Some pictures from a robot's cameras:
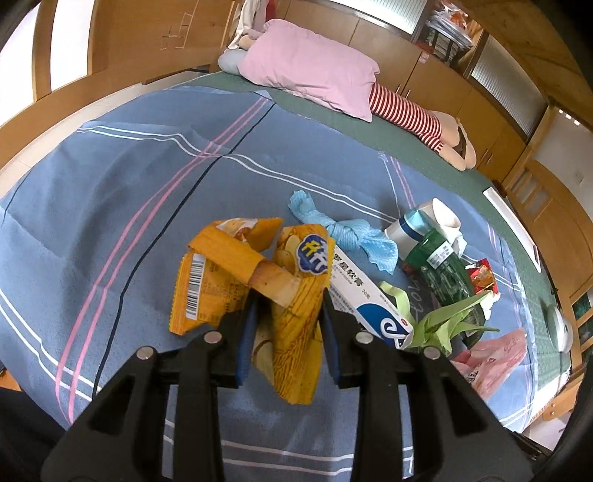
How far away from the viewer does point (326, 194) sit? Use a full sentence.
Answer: From the viewpoint of this photo, point (326, 194) is 309 millimetres away.
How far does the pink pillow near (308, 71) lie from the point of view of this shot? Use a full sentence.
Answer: The range from the camera to the pink pillow near (308, 71) is 603 millimetres.
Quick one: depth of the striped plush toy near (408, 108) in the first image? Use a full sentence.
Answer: The camera is separated from the striped plush toy near (408, 108) in the first image by 773 millimetres.
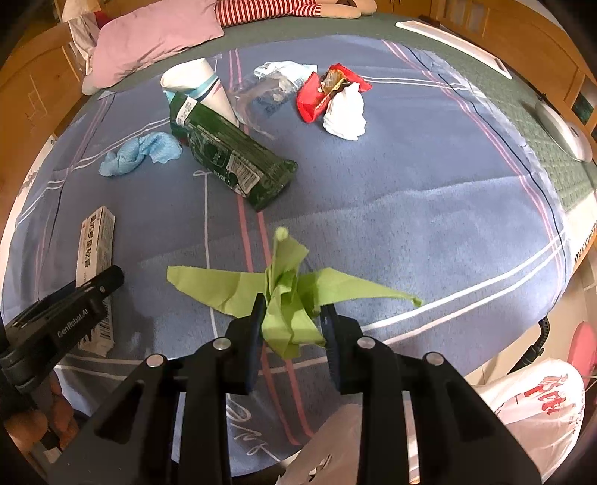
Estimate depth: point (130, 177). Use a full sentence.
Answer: The image puts point (130, 177) at a depth of 211 millimetres.
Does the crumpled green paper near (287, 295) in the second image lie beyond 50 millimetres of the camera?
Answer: yes
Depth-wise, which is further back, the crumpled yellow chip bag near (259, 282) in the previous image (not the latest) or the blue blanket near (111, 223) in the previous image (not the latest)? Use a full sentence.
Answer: Of the two, the crumpled yellow chip bag near (259, 282) in the previous image (not the latest) and the blue blanket near (111, 223) in the previous image (not the latest), the farther is the blue blanket.
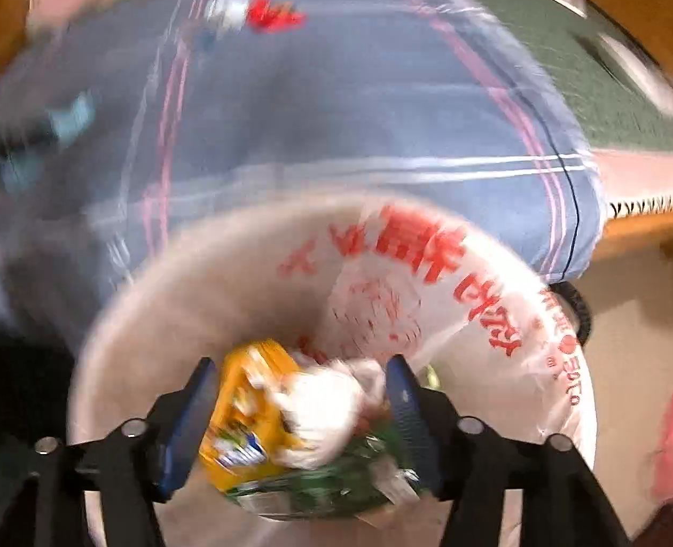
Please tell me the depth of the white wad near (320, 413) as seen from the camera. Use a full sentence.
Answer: The distance between the lens and the white wad near (320, 413) is 172 millimetres.
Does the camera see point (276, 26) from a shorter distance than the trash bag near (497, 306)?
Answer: no
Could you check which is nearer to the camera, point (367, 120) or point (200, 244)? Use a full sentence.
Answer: Out of point (367, 120) and point (200, 244), closest to the camera is point (200, 244).
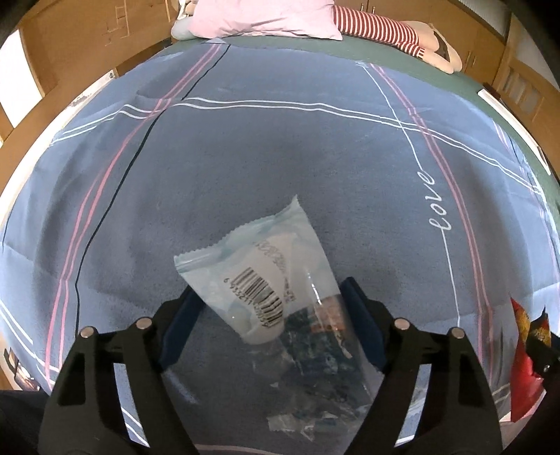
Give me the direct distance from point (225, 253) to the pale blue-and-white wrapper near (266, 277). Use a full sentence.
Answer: As the crow flies, point (225, 253) to the pale blue-and-white wrapper near (266, 277) is 21 millimetres.
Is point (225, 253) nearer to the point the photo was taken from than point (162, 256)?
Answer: yes
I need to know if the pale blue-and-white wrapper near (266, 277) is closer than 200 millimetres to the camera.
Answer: yes
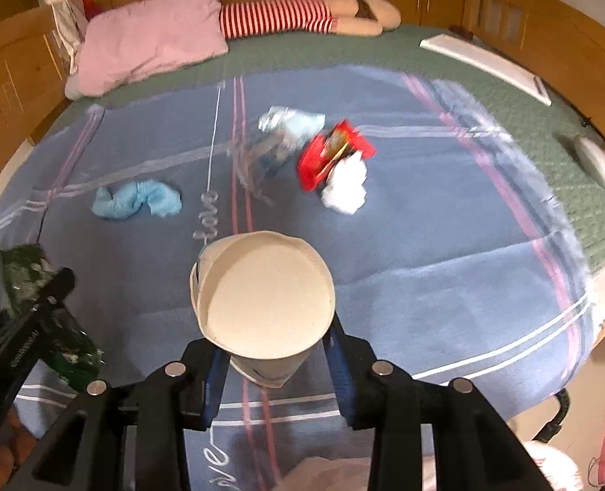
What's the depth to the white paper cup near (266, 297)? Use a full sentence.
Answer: The z-distance from the camera to the white paper cup near (266, 297) is 94 millimetres.
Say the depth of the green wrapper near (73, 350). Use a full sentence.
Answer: Looking through the camera, the green wrapper near (73, 350) is about 121 millimetres away.
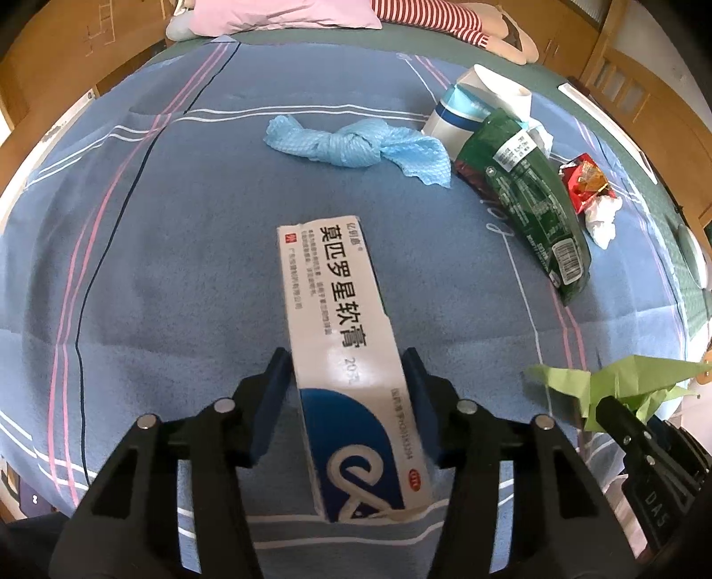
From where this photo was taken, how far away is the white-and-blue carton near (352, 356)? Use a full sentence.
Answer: The camera's distance to the white-and-blue carton near (352, 356) comes out to 102 millimetres.
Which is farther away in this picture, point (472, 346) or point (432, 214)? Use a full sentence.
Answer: Checking point (472, 346) against point (432, 214), the farther from the camera turns out to be point (432, 214).
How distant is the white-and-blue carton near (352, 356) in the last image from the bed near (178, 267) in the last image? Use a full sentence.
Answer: The actual distance between the bed near (178, 267) in the last image and the white-and-blue carton near (352, 356) in the last image is close to 111 millimetres.
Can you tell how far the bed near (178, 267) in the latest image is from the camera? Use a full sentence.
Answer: From the lens, the bed near (178, 267) in the latest image is about 137 millimetres away.
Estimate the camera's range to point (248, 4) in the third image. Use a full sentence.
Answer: Point (248, 4) in the third image appears at a camera distance of 316 millimetres.
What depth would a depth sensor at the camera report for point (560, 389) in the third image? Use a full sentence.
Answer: Measured from the camera, point (560, 389) in the third image is 128 millimetres away.
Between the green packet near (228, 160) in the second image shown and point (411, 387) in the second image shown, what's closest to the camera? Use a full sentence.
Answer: In the comparison between the green packet near (228, 160) in the second image shown and point (411, 387) in the second image shown, the closer to the camera is point (411, 387) in the second image shown.
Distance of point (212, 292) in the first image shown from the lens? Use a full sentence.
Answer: The distance between the lens and point (212, 292) in the first image shown is 111 millimetres.
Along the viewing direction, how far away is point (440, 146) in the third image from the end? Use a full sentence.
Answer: The camera's distance to point (440, 146) in the third image from the end comes out to 192 millimetres.
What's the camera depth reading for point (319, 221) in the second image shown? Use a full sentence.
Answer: The camera's distance to point (319, 221) in the second image shown comes out to 166 millimetres.
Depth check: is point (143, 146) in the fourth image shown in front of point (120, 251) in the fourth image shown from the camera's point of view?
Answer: no
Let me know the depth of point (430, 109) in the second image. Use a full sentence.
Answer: From where the picture was taken, point (430, 109) in the second image is about 228 millimetres away.
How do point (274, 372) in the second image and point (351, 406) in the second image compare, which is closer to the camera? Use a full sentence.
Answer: Looking at point (274, 372) in the second image and point (351, 406) in the second image, what sits nearer the lens is point (351, 406) in the second image.
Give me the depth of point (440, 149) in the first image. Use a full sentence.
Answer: In camera coordinates, point (440, 149) in the first image has a depth of 778 millimetres.
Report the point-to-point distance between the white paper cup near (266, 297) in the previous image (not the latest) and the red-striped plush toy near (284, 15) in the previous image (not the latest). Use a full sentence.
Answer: The real-world distance between the white paper cup near (266, 297) in the previous image (not the latest) and the red-striped plush toy near (284, 15) in the previous image (not the latest) is approximately 1027 millimetres.
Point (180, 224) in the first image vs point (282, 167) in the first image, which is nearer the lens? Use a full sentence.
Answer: Between point (282, 167) in the first image and point (180, 224) in the first image, the nearer to the camera turns out to be point (180, 224) in the first image.
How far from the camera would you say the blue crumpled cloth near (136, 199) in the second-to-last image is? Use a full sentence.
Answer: The z-distance from the camera to the blue crumpled cloth near (136, 199) in the second-to-last image is 271 millimetres.
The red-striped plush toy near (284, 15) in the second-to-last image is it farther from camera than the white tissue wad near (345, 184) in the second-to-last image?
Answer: yes
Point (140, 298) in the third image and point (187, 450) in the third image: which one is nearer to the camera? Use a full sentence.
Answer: From the camera's viewpoint, the closer of point (140, 298) in the third image and point (187, 450) in the third image is point (187, 450) in the third image.
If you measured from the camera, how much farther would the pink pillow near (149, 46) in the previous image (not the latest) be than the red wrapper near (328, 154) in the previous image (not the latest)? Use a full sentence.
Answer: The camera's distance to the pink pillow near (149, 46) in the previous image (not the latest) is greater than its distance to the red wrapper near (328, 154) in the previous image (not the latest) by 273 millimetres.
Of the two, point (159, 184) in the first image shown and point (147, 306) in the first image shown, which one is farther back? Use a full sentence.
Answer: Between point (159, 184) in the first image shown and point (147, 306) in the first image shown, the more distant from the lens is point (159, 184) in the first image shown.
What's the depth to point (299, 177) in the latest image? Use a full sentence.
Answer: The camera's distance to point (299, 177) in the latest image comes out to 174 millimetres.
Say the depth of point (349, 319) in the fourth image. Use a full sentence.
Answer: From where the picture was taken, point (349, 319) in the fourth image is about 94 millimetres away.
